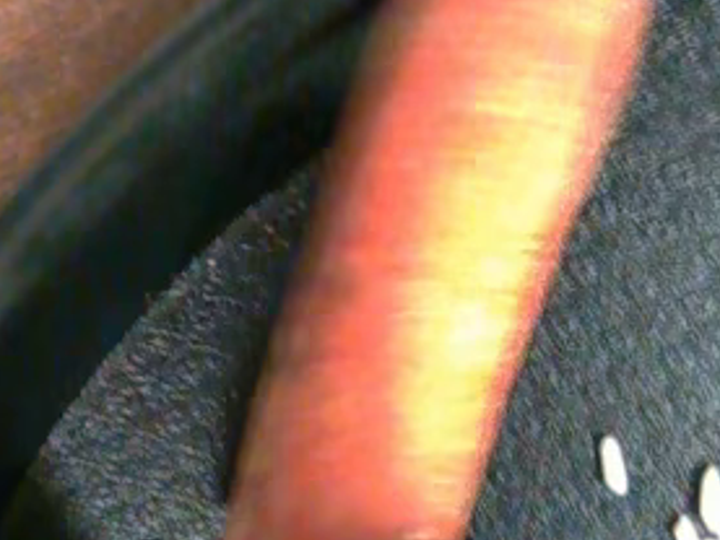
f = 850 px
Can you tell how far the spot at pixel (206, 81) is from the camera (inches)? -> It's roughly 3.4 in from the lens.
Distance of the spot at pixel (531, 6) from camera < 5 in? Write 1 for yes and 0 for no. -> 1
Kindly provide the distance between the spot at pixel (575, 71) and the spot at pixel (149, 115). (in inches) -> Looks like 1.7 in.
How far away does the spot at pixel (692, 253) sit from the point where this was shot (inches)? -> It's about 3.8 in away.
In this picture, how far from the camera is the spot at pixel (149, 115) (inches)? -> I'd estimate 3.4 in.
